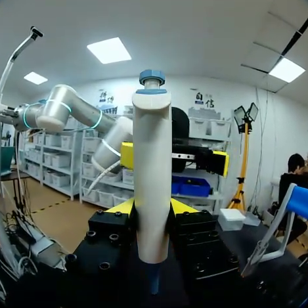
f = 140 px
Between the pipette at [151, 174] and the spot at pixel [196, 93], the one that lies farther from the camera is the spot at pixel [196, 93].
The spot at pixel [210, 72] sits 2.09 m from the camera.
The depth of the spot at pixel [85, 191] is 2.10 m.
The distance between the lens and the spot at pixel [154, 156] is 0.08 m.
